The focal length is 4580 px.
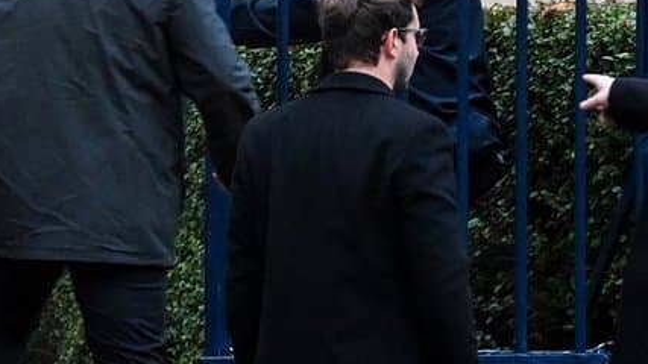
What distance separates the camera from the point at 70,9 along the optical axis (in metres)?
10.5

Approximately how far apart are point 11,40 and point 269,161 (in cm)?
158

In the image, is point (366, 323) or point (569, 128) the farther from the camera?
point (569, 128)

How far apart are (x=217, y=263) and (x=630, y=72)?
1600mm

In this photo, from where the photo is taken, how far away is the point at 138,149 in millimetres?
10455

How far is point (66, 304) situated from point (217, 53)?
6.86m

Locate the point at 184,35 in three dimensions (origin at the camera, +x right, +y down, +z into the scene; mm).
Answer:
(-320, -336, 10511)

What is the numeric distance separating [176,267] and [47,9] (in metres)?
5.06

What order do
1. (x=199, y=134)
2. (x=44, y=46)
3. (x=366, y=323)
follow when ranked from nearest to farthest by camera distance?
(x=366, y=323)
(x=44, y=46)
(x=199, y=134)

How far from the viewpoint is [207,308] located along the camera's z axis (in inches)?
466

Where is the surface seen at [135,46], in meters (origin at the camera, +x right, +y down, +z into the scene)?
(-0.43, -0.31, 10.49)

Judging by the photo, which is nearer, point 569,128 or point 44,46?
point 44,46

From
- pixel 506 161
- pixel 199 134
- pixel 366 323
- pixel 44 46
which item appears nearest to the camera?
pixel 366 323

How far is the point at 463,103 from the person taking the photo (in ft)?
38.8

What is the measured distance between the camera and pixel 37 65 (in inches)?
412

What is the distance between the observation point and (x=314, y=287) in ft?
29.2

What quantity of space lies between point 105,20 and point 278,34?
1385 millimetres

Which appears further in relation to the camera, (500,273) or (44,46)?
(500,273)

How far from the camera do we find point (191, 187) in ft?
50.7

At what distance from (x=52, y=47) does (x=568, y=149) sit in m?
2.80

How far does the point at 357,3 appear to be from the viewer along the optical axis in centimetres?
907

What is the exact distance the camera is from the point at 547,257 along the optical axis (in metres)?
13.2

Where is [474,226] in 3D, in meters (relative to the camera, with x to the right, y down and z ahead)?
(0.44, 0.13, 13.30)
